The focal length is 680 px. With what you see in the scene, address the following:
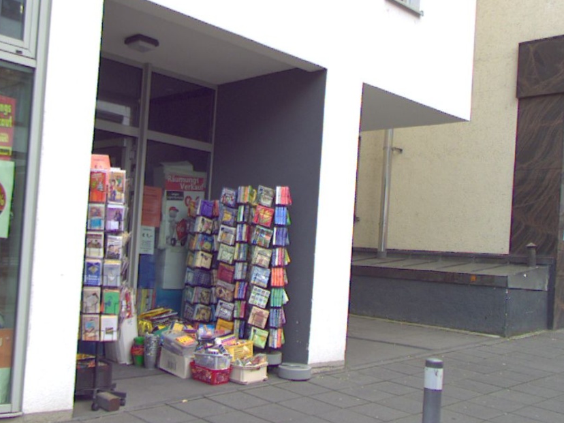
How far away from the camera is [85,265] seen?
5.01 m

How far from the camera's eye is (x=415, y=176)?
1276 cm

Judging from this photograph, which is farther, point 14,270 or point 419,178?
point 419,178

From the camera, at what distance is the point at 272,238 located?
6636 mm

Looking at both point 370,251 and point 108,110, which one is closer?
point 108,110

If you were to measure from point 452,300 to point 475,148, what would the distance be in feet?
9.43

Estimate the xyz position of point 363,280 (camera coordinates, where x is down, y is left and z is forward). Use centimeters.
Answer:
(111, -132, 1153)

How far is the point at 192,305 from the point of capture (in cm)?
735

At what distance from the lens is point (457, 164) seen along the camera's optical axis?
12201 mm

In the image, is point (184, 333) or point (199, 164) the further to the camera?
point (199, 164)

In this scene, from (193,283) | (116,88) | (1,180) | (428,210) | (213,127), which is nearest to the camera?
(1,180)

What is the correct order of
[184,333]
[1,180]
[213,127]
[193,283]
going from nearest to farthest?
1. [1,180]
2. [184,333]
3. [193,283]
4. [213,127]

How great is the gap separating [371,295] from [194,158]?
4518mm

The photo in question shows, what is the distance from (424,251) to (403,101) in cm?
475

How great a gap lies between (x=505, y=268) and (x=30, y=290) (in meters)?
8.24

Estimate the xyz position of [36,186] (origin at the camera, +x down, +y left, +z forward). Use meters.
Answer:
(-0.16, 1.69, 4.47)

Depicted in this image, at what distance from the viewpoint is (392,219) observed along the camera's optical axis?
42.5 ft

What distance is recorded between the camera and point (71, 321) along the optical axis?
4712 millimetres

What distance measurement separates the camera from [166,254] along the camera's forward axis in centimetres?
764

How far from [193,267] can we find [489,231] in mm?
6161

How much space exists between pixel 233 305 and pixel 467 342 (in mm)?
3590

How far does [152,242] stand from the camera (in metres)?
7.82

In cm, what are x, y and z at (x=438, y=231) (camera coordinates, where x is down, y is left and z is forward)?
(36, -269, 1234)
